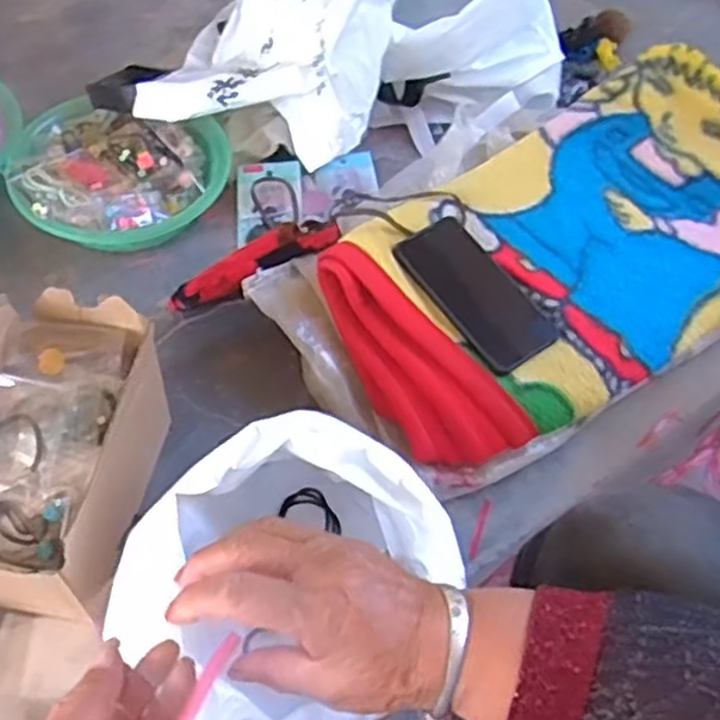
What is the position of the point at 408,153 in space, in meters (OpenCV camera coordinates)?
(0.061, -0.268, 1.027)

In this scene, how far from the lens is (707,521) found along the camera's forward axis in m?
0.450

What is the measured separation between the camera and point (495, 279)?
0.783 metres

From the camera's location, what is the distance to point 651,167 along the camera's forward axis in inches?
34.76

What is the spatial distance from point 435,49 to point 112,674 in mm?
789

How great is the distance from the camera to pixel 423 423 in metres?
0.735

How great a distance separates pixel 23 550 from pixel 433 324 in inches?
15.82

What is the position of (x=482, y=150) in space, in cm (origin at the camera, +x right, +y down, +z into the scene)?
(14.1, -24.4, 93.1)

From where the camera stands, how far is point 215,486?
555 millimetres

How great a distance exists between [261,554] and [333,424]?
217mm

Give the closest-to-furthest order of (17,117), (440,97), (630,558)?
(630,558) < (17,117) < (440,97)

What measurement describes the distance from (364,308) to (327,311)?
0.049m

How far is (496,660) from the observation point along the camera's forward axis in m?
0.380

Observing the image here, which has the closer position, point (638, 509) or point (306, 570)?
point (306, 570)

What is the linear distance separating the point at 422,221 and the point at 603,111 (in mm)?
268

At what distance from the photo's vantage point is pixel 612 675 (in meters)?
0.362

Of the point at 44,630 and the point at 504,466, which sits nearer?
the point at 44,630

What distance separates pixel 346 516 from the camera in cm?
72.7

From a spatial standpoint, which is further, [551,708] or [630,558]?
[630,558]

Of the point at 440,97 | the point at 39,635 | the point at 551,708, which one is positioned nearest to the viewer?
the point at 551,708

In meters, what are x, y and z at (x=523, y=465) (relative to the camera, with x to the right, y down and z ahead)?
(0.152, 0.098, 0.765)

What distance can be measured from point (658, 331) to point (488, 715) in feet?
1.667

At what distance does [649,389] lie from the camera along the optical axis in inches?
32.78
